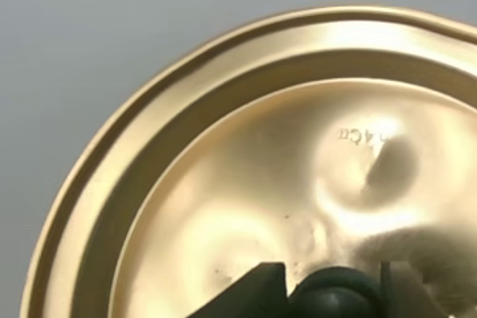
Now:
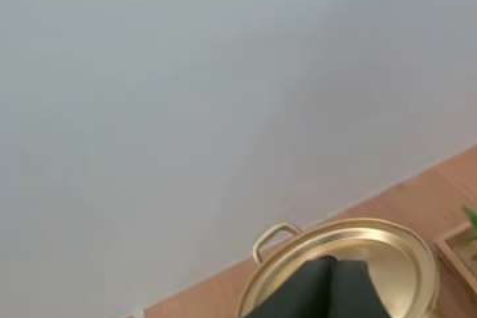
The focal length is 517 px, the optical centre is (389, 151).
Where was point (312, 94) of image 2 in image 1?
hidden
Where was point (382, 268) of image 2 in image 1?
out of view
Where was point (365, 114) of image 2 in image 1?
out of view
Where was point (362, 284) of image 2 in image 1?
on the gripper
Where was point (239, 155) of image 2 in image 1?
out of view
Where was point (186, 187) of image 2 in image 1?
out of view
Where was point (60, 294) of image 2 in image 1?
out of view
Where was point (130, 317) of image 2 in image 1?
out of view
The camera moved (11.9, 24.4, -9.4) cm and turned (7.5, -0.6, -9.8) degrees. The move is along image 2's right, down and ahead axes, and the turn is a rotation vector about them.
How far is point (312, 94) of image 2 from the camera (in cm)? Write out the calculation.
In image 1: hidden, so can't triangulate
Depth by eye ≈ 56.0 cm
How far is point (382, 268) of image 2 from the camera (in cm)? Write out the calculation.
In image 1: out of view, so can't triangulate
Depth by eye ≈ 43.3 cm
